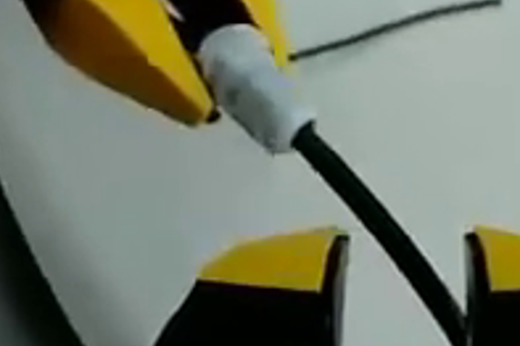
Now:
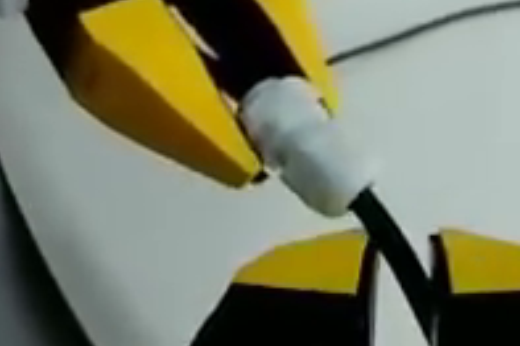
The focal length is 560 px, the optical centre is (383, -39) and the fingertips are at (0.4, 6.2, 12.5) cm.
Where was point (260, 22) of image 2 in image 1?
out of view
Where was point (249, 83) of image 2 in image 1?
[206, 31]
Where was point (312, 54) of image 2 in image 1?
[266, 12]
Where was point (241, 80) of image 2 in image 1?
[200, 30]
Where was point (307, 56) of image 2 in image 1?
[259, 11]
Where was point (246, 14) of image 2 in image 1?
out of view
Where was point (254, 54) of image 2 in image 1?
[213, 8]
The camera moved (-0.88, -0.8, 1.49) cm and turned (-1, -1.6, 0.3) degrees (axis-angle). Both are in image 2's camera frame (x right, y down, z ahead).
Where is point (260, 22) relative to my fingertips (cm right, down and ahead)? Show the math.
In image 1: out of view, so can't triangulate
Estimated depth ≈ 13.4 cm
Right of the camera = (x - centre x) × depth / focal length = (260 - 383) × 13.4 / 560 = -2.9 cm
Down from the camera = (y - centre y) × depth / focal length = (22 - (-39)) × 13.4 / 560 = 1.5 cm
Offset = (right, down, depth) - fingertips = (-2.9, 1.5, 13.4) - (0.4, 6.2, 12.5) = (-3.3, -4.7, 0.9) cm
If I closed now, would that point be between the fingertips? no
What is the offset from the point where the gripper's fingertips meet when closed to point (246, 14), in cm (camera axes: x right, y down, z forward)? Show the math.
In image 1: out of view, so can't triangulate
Estimated depth ≈ 13.5 cm
Right of the camera = (x - centre x) × depth / focal length = (246 - 383) × 13.5 / 560 = -3.3 cm
Down from the camera = (y - centre y) × depth / focal length = (14 - (-39)) × 13.5 / 560 = 1.3 cm
Offset = (right, down, depth) - fingertips = (-3.3, 1.3, 13.5) - (0.4, 6.2, 12.5) = (-3.7, -4.9, 1.0) cm
If I closed now, would that point be between the fingertips? no
